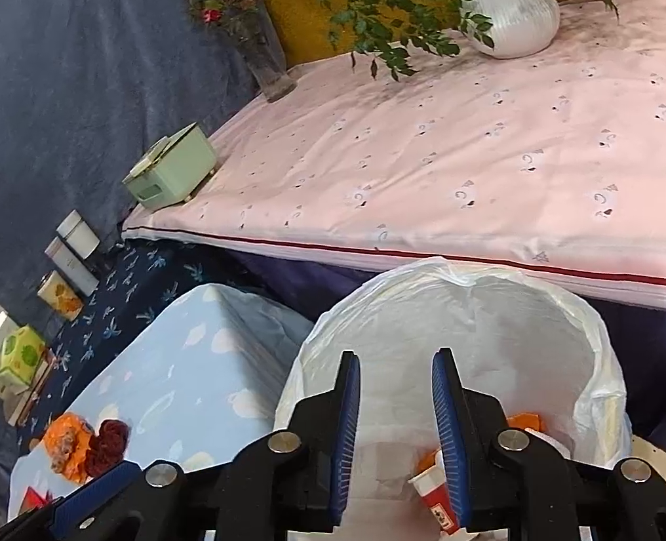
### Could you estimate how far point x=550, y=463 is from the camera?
about 6.5 cm

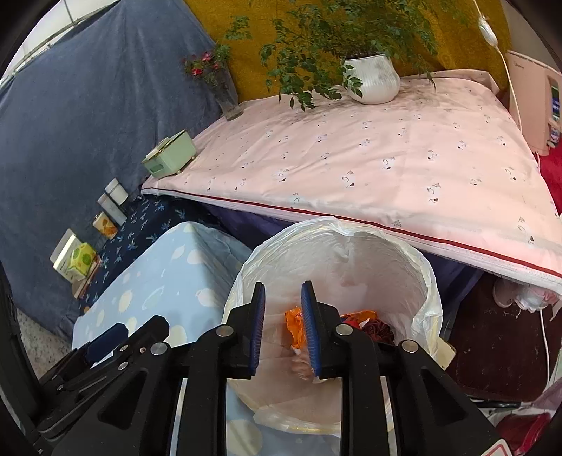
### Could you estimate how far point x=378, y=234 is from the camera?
about 23.6 cm

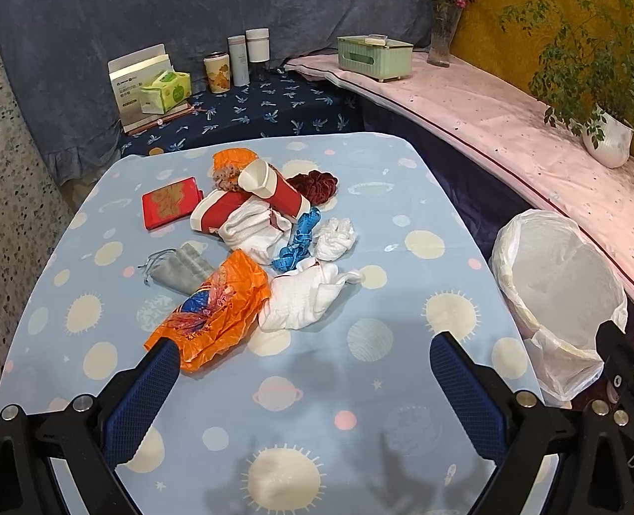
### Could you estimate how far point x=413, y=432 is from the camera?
about 23.1 cm

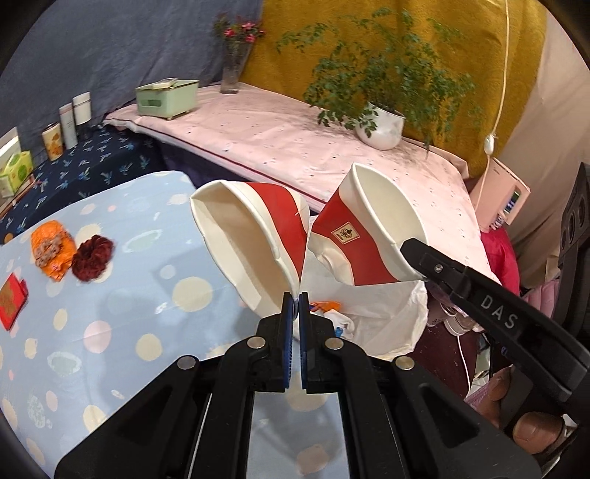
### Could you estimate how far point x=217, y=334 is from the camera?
about 23.4 cm

